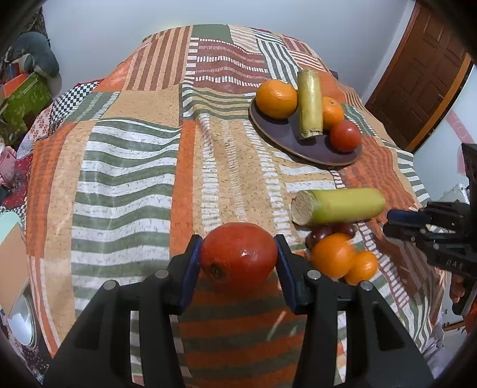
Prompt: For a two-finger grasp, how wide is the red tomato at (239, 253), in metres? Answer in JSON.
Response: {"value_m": 0.042}

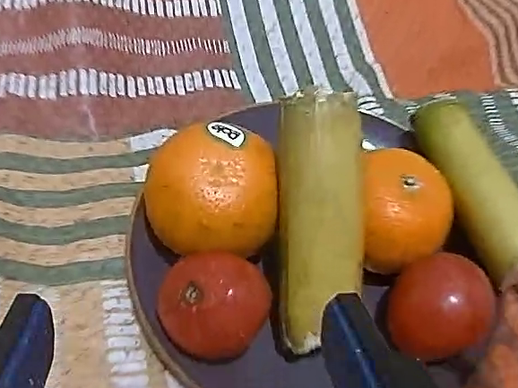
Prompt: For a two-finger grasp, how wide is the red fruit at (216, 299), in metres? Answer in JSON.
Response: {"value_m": 0.044}

